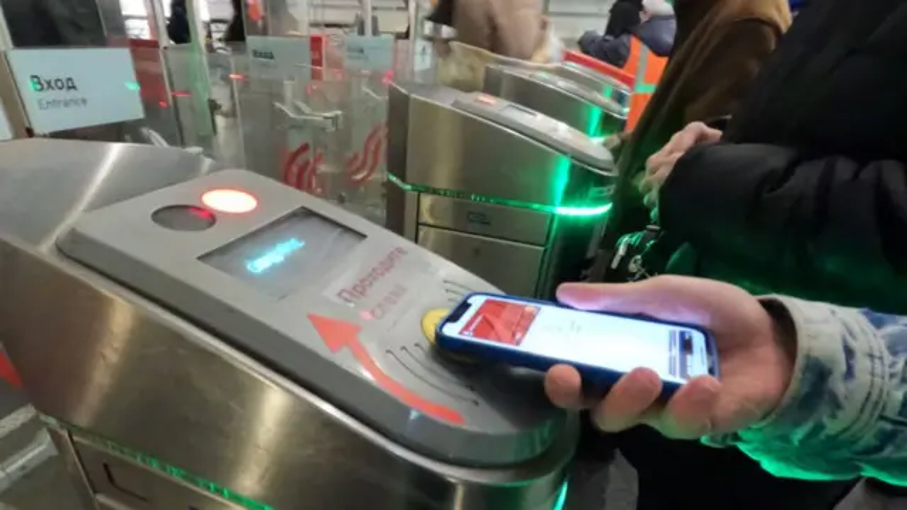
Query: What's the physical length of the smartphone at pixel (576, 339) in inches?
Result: 5.6 in.
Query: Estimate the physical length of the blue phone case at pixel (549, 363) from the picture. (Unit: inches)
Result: 5.5 in.
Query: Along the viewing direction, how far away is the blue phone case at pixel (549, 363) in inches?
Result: 16.2 in.
